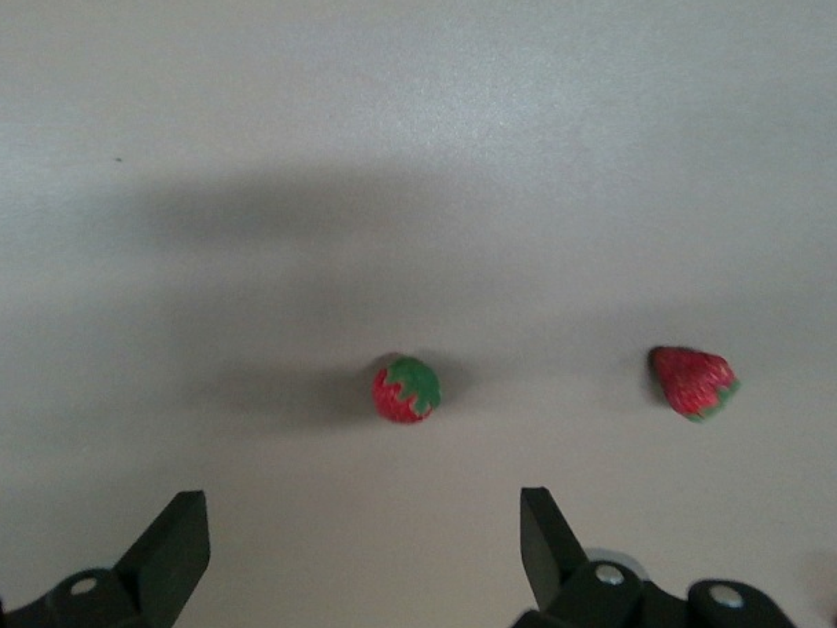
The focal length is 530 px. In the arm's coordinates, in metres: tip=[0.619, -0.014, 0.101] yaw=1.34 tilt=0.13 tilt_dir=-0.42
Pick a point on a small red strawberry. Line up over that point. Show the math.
Small red strawberry: at (697, 379)
Spot straight below the gripper: (379, 384)
Gap right in the image ≈ 0.146 m
Gap up in the image ≈ 0.004 m
Image right, in the arm's axes = (cos(yaw), sin(yaw)) = (cos(1.34), sin(1.34)) = (0.229, 0.973)
Image up, in the arm's axes = (-sin(yaw), cos(yaw)) = (-0.973, 0.229)
Move = gap right × image right + gap up × image up = 0.146 × (0.229, 0.973) + 0.004 × (-0.973, 0.229) = (0.030, 0.143) m
Goal = tip + move = (0.619, -0.014) + (0.030, 0.143) = (0.649, 0.129) m
Length of the move = √(0.030² + 0.143²) = 0.146 m
Lined up to begin with (within 0.02 m)? 0.146 ≥ 0.02, so no
